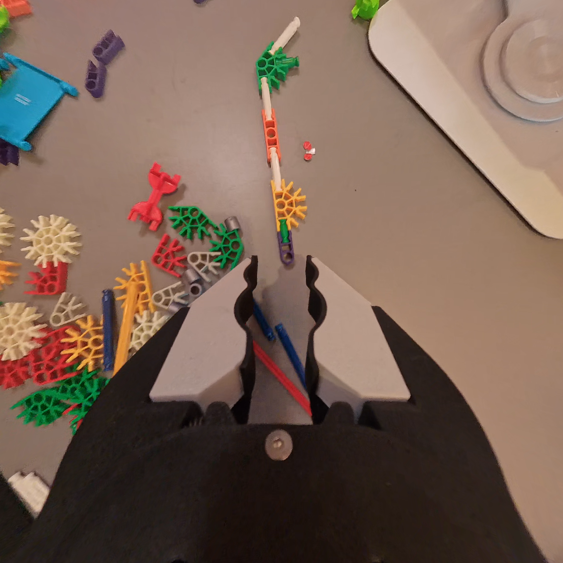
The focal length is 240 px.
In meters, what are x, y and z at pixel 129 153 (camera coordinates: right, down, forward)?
(-0.114, -0.096, 0.177)

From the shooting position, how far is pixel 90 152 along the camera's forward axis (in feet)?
0.579

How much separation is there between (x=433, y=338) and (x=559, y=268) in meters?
0.109

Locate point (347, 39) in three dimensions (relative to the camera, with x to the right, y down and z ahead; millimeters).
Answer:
(52, -189, 184)

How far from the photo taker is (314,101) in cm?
18.2

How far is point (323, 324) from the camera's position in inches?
3.35

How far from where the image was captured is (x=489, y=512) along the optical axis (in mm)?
44

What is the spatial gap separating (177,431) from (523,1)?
34.4 centimetres

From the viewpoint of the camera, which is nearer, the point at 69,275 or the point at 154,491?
the point at 154,491

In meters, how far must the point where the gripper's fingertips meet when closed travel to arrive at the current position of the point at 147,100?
0.162

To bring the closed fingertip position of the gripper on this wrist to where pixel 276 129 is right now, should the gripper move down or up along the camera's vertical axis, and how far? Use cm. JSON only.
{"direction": "up", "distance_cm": 9.7}

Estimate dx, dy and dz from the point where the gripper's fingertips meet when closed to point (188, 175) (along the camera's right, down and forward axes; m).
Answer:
(-0.070, -0.064, 0.025)

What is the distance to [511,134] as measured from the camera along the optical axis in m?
0.178

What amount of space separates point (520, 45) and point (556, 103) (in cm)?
5.0

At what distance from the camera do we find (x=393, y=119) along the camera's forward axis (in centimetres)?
18.2

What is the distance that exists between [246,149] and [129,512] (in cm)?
19.7

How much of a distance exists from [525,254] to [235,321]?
22.2 centimetres

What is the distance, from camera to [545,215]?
175 millimetres

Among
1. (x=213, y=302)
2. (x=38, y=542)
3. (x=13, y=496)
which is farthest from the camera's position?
(x=13, y=496)

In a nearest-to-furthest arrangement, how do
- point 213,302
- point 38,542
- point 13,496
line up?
point 38,542 < point 213,302 < point 13,496

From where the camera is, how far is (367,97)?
0.182m

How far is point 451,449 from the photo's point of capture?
0.052 metres

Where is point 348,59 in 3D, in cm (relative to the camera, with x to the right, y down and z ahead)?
(5.2, -17.3, 18.3)

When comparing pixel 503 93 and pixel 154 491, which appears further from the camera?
pixel 503 93

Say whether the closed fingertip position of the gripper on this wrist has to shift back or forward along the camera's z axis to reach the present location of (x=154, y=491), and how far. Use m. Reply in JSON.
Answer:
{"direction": "back", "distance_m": 0.110}

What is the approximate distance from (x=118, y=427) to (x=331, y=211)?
0.168m

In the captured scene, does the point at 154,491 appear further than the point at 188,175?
No
